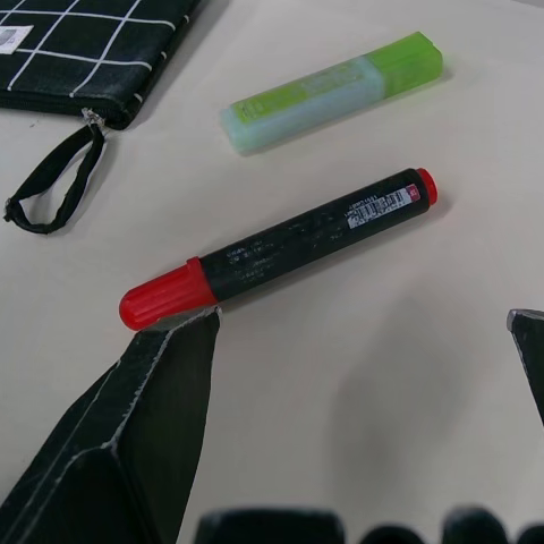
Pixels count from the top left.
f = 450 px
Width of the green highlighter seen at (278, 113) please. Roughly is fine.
approximately 0.02 metres
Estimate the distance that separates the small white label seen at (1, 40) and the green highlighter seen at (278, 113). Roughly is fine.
approximately 0.18 metres
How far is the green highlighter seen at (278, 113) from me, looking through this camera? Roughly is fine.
approximately 0.21 metres
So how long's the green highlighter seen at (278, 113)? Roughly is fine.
approximately 0.11 metres
